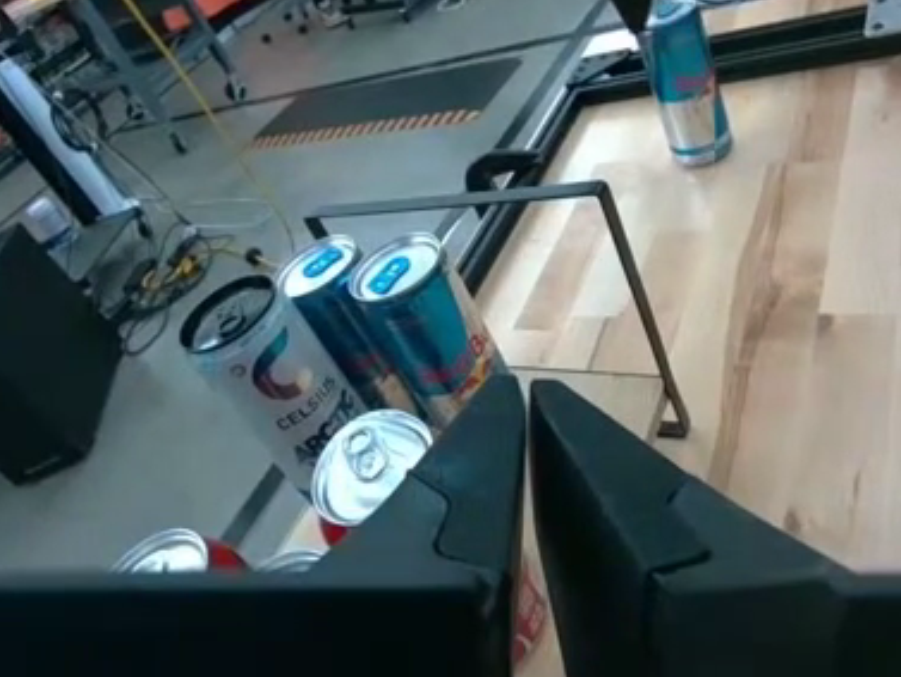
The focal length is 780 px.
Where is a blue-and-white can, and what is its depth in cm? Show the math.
Pixel: (677, 53)
Endpoints: (654, 88), (715, 74)
Span in pixels = √((715 − 654)² + (88 − 74)²) = 63 px
Actual span ≈ 4.8 cm
Distance from the camera = focal length × actual span / span in pixels = 780 × 4.8 / 63 = 59.4 cm
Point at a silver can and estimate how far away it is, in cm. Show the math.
Pixel: (264, 362)
Endpoints: (238, 411), (319, 344)
Span in pixels = √((319 − 238)² + (411 − 344)²) = 105 px
Actual span ≈ 5.0 cm
Distance from the camera = focal length × actual span / span in pixels = 780 × 5.0 / 105 = 37.1 cm
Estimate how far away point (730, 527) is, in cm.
6.4
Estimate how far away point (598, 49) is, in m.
0.940
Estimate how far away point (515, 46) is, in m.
3.406
